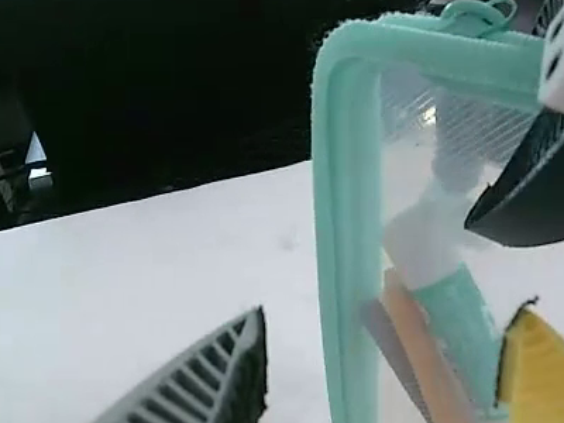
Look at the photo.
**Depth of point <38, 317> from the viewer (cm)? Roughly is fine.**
40

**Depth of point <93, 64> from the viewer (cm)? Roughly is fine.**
62

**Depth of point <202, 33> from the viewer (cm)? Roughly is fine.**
61

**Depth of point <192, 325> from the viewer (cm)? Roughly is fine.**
38

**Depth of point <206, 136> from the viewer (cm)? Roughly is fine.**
70

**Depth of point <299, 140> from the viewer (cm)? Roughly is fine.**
73

